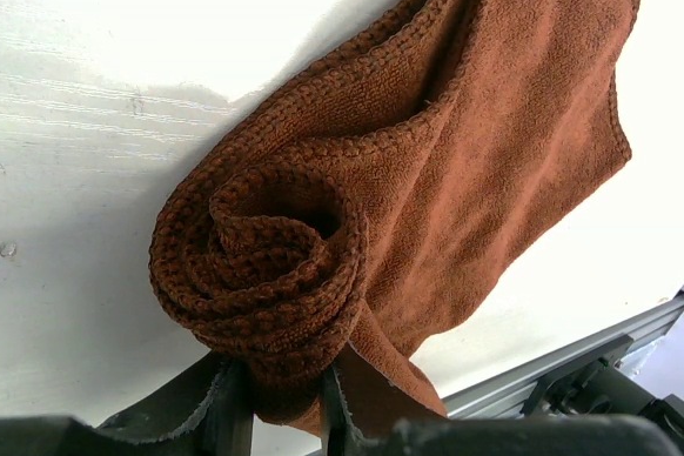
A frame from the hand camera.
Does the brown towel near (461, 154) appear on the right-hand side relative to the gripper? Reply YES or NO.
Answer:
YES
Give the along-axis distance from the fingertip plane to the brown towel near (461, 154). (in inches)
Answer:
2.1
